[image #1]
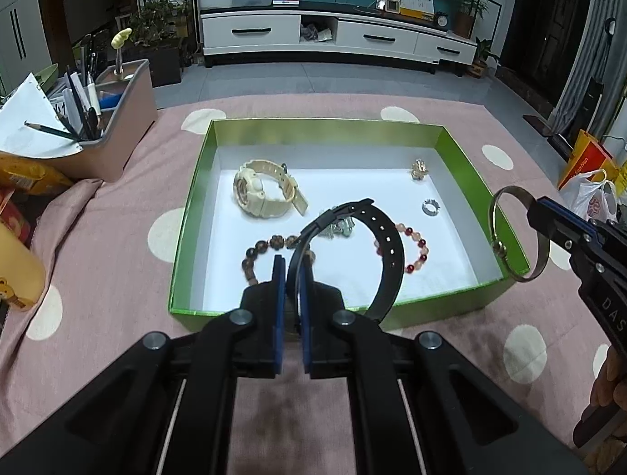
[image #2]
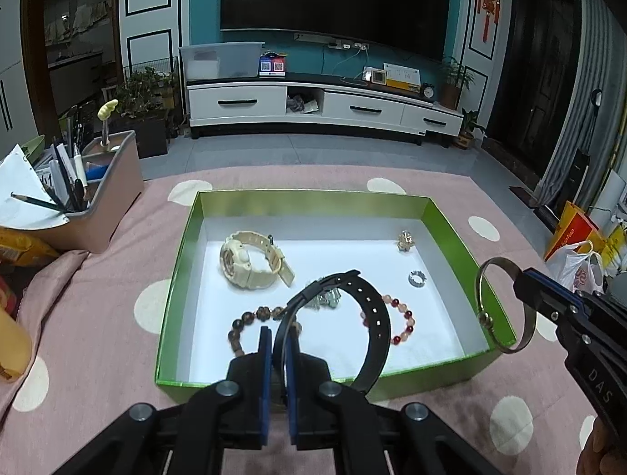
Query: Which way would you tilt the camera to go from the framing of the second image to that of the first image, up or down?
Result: down
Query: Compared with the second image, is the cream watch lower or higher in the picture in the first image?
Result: higher
